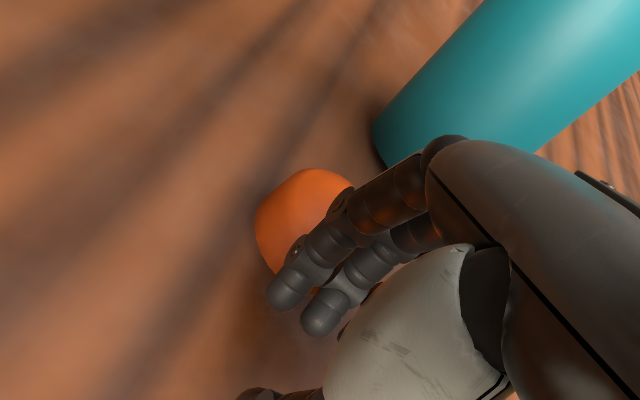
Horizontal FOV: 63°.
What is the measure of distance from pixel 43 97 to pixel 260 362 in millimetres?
106

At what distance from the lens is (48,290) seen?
13.4 cm

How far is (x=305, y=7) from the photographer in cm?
28.9

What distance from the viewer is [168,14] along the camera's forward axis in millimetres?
214

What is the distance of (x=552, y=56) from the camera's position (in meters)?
0.204

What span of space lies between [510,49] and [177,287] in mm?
157

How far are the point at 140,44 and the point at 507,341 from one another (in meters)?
0.175

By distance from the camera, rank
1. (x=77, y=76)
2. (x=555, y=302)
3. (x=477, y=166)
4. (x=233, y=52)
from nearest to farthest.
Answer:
1. (x=555, y=302)
2. (x=477, y=166)
3. (x=77, y=76)
4. (x=233, y=52)

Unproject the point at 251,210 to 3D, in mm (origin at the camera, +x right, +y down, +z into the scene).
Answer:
(-25, 4, 193)

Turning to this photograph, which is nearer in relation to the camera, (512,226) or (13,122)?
(512,226)

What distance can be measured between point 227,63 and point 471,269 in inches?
6.80

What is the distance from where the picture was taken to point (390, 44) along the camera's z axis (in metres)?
0.338

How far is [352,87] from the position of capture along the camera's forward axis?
281mm

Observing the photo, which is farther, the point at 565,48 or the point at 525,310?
the point at 565,48

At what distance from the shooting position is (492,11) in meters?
0.218

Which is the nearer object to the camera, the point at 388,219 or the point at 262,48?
the point at 388,219

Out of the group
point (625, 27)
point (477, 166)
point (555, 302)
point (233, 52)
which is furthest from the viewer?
point (233, 52)

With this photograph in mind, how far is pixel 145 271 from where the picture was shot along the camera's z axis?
0.154m

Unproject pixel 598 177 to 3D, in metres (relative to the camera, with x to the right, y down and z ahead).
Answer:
(0.266, -0.021, 0.497)

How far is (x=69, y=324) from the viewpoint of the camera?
13.4 centimetres

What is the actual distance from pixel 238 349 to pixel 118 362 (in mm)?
37

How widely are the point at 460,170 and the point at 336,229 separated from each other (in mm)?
57

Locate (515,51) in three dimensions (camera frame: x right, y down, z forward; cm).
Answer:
(7.9, -6.0, 21.0)
